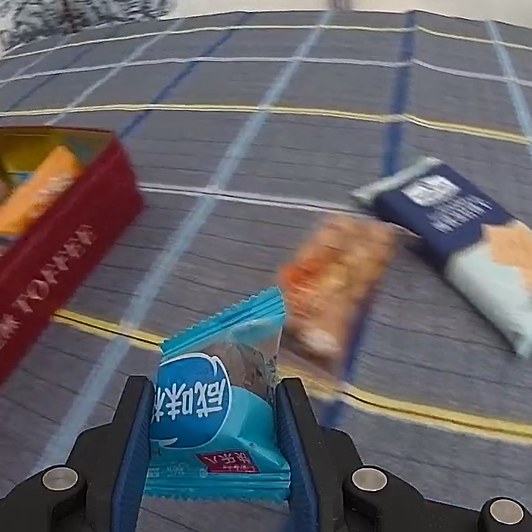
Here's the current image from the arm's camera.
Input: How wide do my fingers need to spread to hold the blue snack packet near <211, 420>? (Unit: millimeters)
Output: 28 mm.
